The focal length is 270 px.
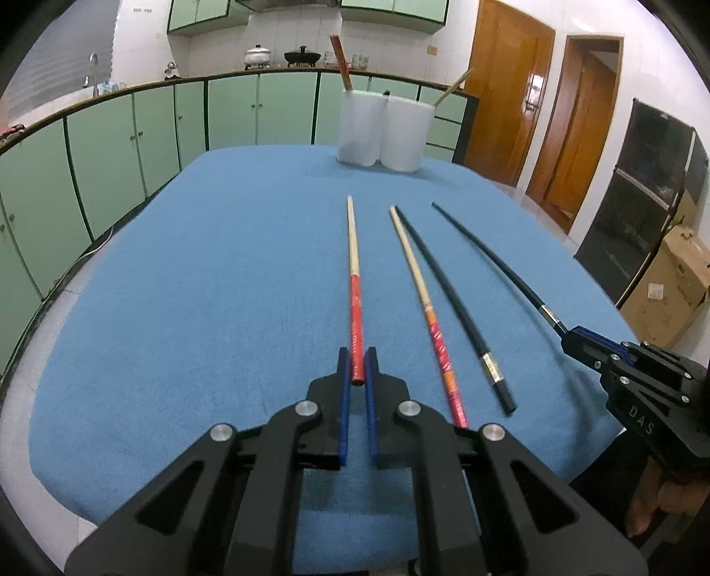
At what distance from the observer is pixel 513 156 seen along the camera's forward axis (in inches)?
90.81

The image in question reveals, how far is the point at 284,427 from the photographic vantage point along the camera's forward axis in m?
0.067

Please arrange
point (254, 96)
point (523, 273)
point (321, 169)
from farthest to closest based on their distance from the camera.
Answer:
point (254, 96), point (321, 169), point (523, 273)

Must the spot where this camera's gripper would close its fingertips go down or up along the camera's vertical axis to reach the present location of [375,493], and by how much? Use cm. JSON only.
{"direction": "down", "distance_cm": 5.4}

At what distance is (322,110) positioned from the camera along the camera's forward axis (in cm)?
171.1

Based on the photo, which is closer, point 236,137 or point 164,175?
point 164,175

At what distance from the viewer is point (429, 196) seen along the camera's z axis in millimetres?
350

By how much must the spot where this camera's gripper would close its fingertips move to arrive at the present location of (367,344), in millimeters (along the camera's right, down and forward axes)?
(6, -4, 26)

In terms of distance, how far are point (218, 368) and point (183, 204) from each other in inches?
9.16

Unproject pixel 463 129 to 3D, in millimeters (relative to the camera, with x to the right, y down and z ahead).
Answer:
(832, -1260, 1747)

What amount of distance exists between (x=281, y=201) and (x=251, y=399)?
0.221 metres

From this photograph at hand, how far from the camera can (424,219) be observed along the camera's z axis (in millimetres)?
288

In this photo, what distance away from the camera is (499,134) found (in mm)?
2171

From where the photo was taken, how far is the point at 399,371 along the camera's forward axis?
14.5 cm

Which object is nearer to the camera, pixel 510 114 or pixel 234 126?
pixel 234 126

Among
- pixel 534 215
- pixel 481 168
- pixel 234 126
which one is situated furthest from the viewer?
pixel 481 168

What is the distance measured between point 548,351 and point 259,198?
0.318 meters

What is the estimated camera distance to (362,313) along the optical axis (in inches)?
6.87

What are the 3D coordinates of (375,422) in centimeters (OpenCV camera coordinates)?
(0.6, 4.0, 7.6)

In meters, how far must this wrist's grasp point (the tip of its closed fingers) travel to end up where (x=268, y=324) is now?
0.061

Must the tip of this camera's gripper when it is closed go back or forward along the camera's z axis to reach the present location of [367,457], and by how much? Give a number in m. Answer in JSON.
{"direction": "back", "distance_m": 0.023}

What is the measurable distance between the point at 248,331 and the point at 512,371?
0.552 ft

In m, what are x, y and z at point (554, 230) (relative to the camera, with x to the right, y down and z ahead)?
(1.664, -0.505, 1.814)

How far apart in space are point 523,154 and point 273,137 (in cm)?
251.6

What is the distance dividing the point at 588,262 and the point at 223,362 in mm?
1848

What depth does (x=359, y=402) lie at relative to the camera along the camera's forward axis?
0.128 meters

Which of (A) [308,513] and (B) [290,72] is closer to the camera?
(A) [308,513]
